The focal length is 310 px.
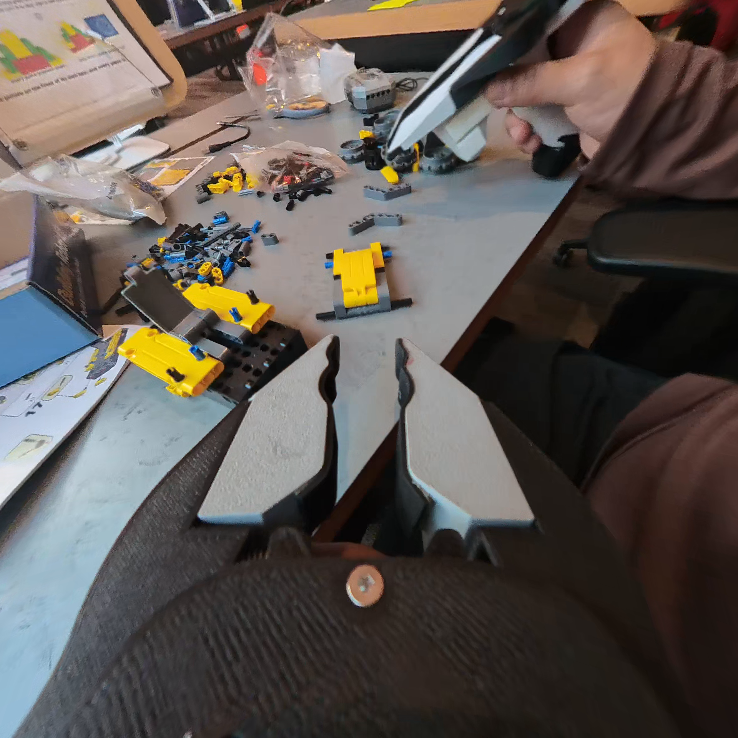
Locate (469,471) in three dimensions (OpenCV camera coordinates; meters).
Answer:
(0.024, 0.024, 0.073)

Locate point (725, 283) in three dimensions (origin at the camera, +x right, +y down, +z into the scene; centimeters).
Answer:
(23.0, -5.5, 20.0)

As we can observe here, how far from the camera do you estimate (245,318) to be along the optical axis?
0.192 metres

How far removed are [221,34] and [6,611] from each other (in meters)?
2.266

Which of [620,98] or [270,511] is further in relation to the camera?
[620,98]

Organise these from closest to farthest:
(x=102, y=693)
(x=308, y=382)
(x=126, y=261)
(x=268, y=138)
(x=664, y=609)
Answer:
1. (x=102, y=693)
2. (x=308, y=382)
3. (x=664, y=609)
4. (x=126, y=261)
5. (x=268, y=138)

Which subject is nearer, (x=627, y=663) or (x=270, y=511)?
(x=627, y=663)

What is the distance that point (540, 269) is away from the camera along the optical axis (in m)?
1.180

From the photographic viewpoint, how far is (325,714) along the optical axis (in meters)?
0.038

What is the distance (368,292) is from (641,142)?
22.9 centimetres

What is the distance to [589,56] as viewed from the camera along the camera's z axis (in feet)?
0.680

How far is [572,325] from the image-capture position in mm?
1006

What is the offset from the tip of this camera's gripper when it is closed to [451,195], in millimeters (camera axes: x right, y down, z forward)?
(81, -155, 151)

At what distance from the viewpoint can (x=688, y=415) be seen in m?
0.199

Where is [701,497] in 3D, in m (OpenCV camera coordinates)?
(0.156, 0.060, 0.145)

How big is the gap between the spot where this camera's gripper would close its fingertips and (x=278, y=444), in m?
0.084

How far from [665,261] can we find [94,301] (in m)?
0.448

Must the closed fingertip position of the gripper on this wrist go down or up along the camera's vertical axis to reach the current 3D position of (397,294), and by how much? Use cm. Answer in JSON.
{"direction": "up", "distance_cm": 4.1}

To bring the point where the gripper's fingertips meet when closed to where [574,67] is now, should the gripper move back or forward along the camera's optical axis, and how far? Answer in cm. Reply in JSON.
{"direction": "forward", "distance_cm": 5.8}

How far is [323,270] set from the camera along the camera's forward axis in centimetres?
26.5

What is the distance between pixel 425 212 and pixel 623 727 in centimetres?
31.9

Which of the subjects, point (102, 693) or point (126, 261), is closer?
point (102, 693)

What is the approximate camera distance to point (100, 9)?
0.419m

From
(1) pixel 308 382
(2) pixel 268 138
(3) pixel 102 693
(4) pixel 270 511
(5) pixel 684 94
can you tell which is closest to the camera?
(3) pixel 102 693

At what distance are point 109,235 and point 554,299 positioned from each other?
3.919 feet

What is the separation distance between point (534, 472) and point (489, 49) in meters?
0.279

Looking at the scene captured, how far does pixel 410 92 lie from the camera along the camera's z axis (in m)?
0.509
